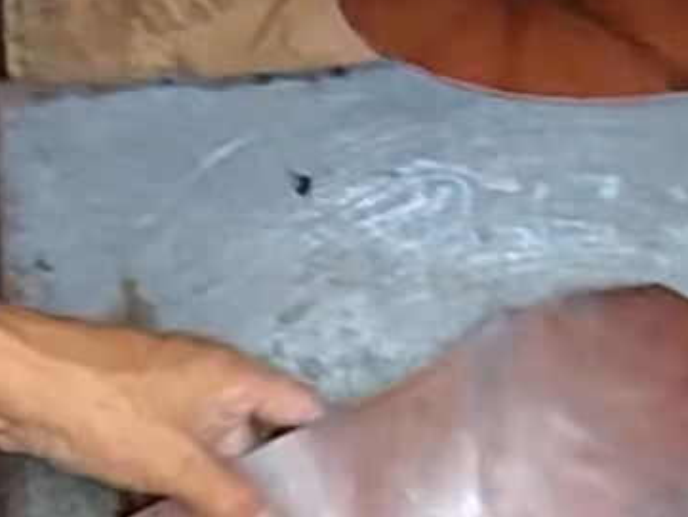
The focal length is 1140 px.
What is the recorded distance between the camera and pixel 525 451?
46.2 centimetres

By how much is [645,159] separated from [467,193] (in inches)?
3.21

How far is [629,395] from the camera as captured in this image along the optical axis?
1.557ft

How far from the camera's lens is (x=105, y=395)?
38.4 cm

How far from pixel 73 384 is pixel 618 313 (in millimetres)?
235

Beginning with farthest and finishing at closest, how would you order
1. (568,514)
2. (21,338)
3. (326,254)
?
1. (326,254)
2. (568,514)
3. (21,338)

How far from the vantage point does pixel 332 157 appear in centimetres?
51.6

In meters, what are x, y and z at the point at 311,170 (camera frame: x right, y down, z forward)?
(-0.015, -0.039, 0.514)

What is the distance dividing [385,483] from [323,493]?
0.026 metres

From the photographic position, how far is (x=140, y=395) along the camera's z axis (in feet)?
1.280

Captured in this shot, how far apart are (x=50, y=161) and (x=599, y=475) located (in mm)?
276

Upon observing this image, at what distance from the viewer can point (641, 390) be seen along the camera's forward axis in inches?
18.73

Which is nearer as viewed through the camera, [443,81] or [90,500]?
[90,500]

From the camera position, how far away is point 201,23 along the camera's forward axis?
541 mm

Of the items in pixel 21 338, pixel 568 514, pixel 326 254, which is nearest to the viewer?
pixel 21 338

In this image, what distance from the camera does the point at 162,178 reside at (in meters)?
0.511

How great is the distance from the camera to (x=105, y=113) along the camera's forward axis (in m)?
0.520

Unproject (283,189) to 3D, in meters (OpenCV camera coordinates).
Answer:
(-0.027, -0.031, 0.511)

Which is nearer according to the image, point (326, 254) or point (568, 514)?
point (568, 514)

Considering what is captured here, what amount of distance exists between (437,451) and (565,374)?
2.53 inches

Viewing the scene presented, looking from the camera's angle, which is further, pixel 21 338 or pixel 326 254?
pixel 326 254

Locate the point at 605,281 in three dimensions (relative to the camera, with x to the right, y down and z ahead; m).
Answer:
(0.114, 0.010, 0.497)

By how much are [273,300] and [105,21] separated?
165 mm
